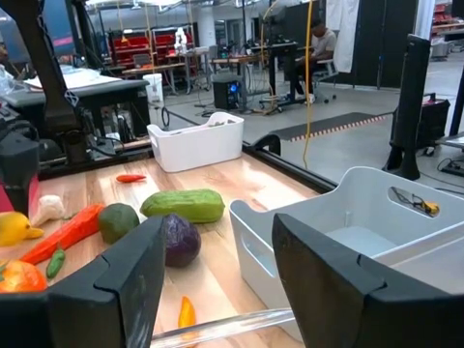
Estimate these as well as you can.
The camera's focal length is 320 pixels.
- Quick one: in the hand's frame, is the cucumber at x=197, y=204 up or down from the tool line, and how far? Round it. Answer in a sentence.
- Go 0.14 metres down.
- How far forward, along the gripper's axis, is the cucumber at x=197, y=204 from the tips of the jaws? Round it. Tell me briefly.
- The cucumber at x=197, y=204: 0.30 metres.
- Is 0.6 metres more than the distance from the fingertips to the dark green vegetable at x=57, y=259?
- Yep.
